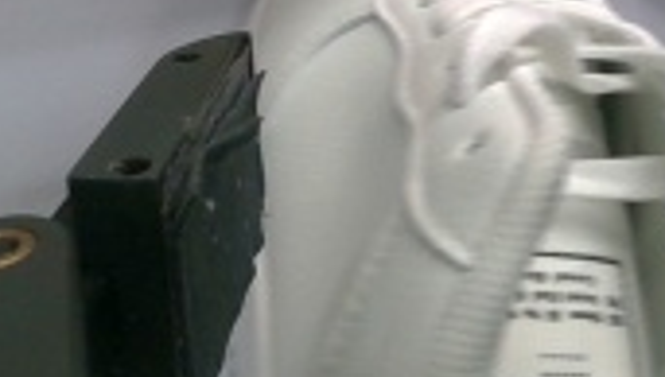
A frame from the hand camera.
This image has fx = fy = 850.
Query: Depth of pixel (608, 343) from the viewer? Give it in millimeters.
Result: ~155 mm
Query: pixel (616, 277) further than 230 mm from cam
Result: no
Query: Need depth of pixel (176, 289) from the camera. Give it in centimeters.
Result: ~8.1 cm
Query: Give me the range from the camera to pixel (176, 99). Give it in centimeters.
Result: ~9.1 cm
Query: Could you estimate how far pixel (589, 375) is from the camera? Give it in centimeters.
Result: ~15.2 cm
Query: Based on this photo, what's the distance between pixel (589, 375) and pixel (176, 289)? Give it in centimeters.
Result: ~9.7 cm
